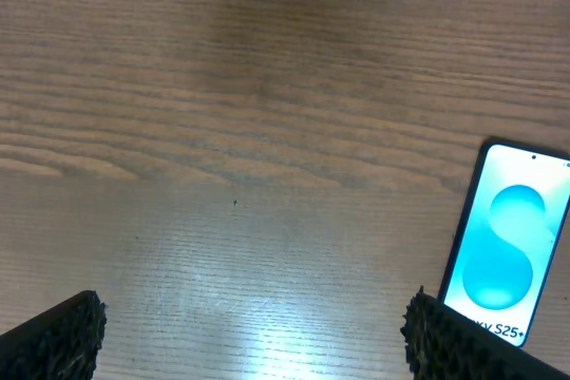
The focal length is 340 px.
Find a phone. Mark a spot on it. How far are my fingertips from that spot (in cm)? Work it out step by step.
Where the fingertips would meet: at (254, 312), depth: about 9.5 cm
Phone: at (526, 175), depth: about 26.4 cm
Forward = object depth - fingertip depth = 26.4 - 9.5 = 16.9 cm
Right of the fingertips: about 20.9 cm
Down from the fingertips: about -4.5 cm
Straight-line distance = sqrt(forward^2 + right^2 + down^2) = sqrt(16.9^2 + 20.9^2 + (-4.5)^2) = 27.3 cm
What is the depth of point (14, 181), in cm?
27.0
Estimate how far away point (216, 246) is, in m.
0.276
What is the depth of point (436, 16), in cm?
26.0
